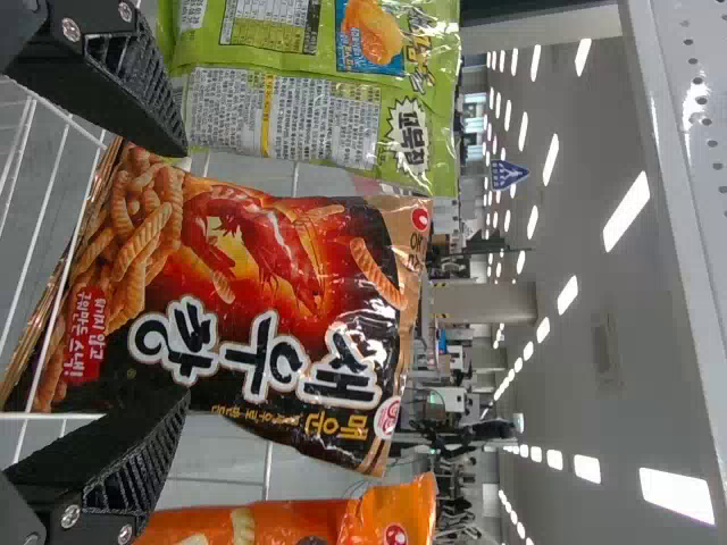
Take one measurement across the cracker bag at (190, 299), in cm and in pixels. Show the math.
Real size ≈ 19.9 cm
Endpoints: (69, 276), (410, 341)
Apparent size = √((410 - 69)² + (341 - 276)²) = 347 px
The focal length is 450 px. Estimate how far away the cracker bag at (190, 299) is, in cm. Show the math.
Distance from the camera = focal length · real size / apparent size = 450 · 19.9 / 347 = 25.8 cm
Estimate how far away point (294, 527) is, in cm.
22.2
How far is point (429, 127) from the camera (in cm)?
32.9
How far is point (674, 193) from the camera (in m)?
0.274
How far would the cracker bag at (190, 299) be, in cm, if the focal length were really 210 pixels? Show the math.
Distance from the camera = focal length · real size / apparent size = 210 · 19.9 / 347 = 12.0 cm
